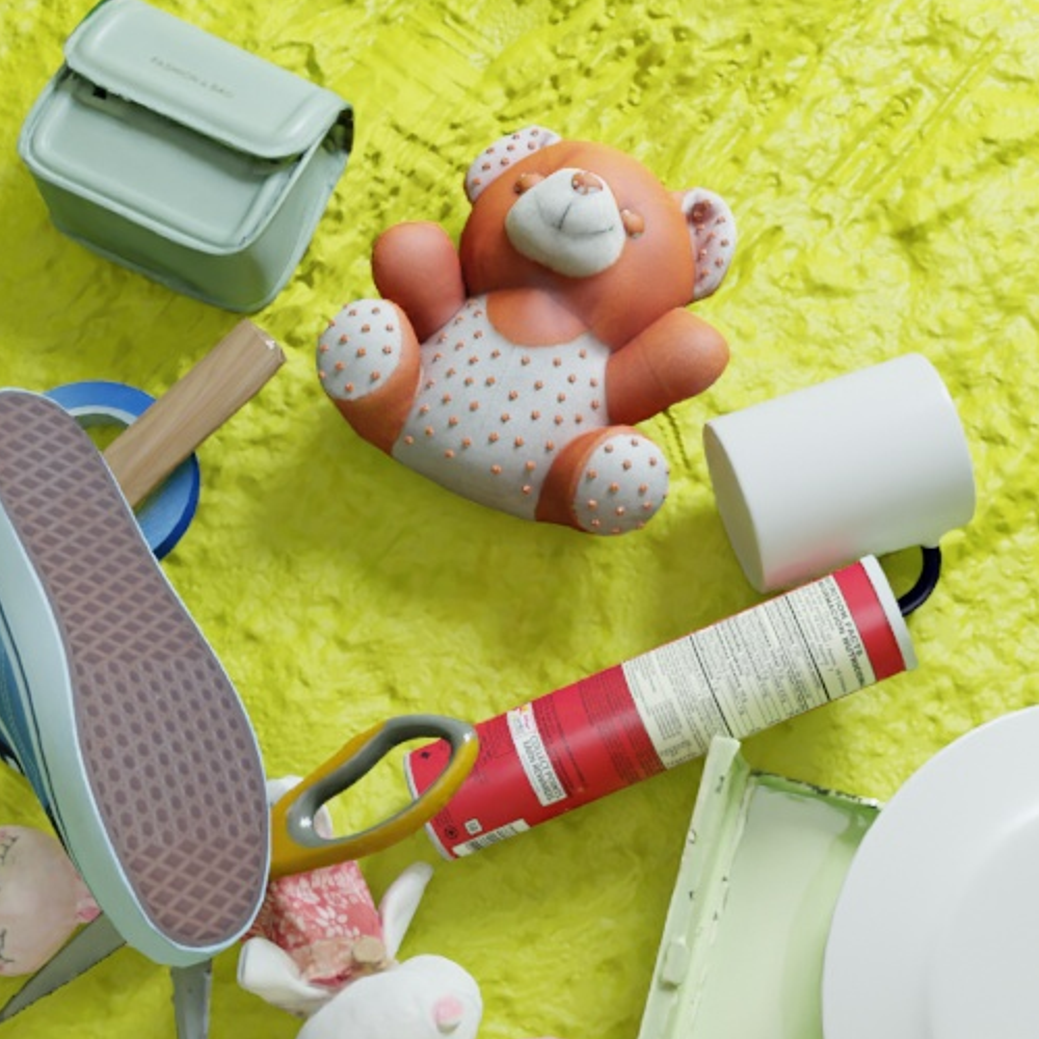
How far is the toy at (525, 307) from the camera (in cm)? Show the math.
Edges: (379, 235), (711, 387)
Real size parallel to the image plane ~ 15.9 cm
Apparent size = sqrt((711 - 379)**2 + (387 - 235)**2) = 365 px
Focal length ~ 1910 px
Distance = focal length * real size / apparent size = 1910 * 15.9 / 365 = 83.2 cm
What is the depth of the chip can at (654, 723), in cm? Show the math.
Edges: (455, 795), (927, 597)
Real size parallel to the image plane ~ 21.6 cm
Apparent size = sqrt((927 - 455)**2 + (795 - 597)**2) = 512 px
Distance = focal length * real size / apparent size = 1910 * 21.6 / 512 = 80.6 cm
